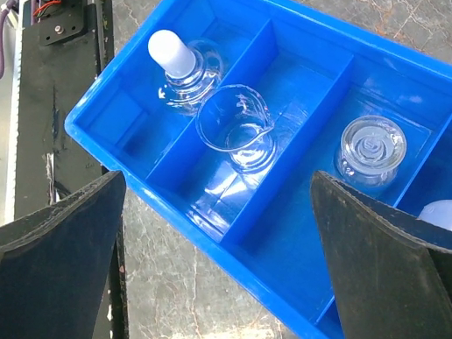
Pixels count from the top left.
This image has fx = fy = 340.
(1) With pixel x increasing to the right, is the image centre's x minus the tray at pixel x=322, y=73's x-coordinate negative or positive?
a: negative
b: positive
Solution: a
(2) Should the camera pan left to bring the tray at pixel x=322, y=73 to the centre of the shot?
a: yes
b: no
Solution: b
